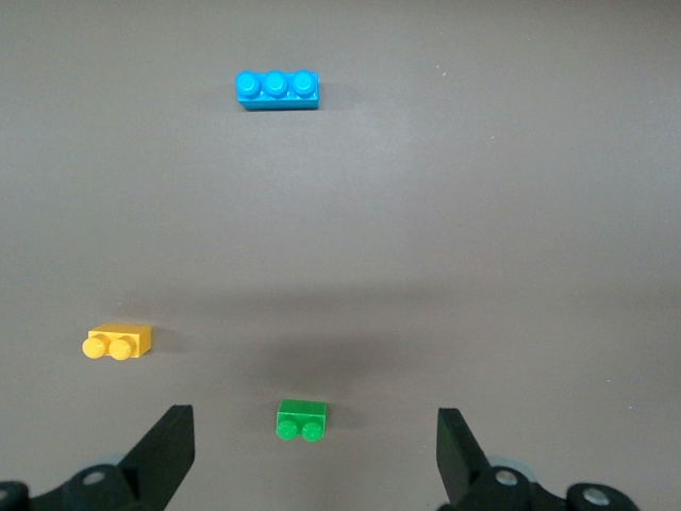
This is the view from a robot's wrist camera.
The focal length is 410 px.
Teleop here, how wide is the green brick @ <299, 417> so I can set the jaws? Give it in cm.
6.1 centimetres
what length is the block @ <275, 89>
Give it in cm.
9.2 centimetres
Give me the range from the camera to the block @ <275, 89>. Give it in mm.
462 millimetres
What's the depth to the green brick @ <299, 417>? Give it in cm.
53.0 centimetres
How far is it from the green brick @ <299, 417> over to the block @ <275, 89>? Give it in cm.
40.1 centimetres
